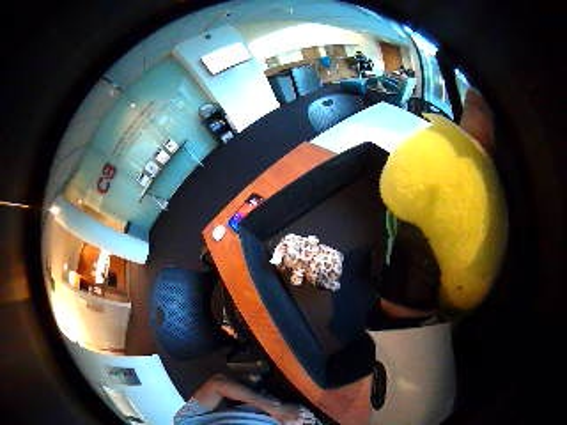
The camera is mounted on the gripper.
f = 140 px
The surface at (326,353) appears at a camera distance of twenty-four centimetres.
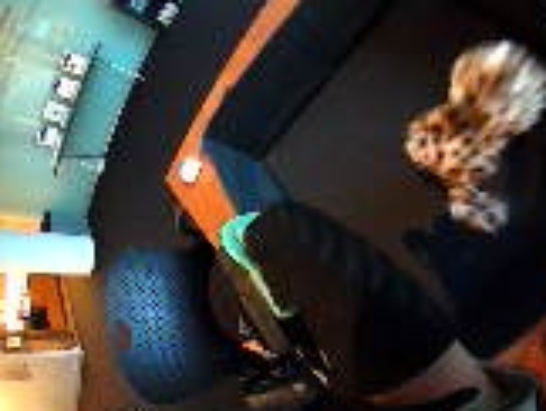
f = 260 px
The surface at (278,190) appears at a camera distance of thirty-nine centimetres.
